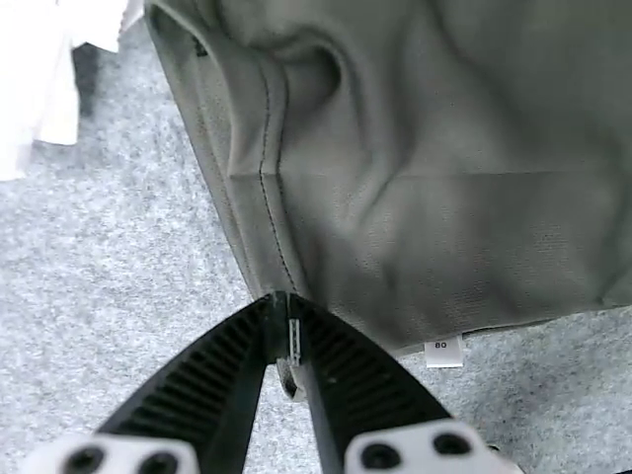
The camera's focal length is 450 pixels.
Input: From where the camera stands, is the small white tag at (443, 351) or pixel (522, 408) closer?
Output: the small white tag at (443, 351)
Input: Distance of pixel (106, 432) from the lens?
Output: 7.9 cm
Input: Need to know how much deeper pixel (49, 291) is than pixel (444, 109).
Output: 3.5 cm
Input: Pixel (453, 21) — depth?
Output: 14.4 cm
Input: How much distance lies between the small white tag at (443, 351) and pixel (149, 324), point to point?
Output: 13.1 cm
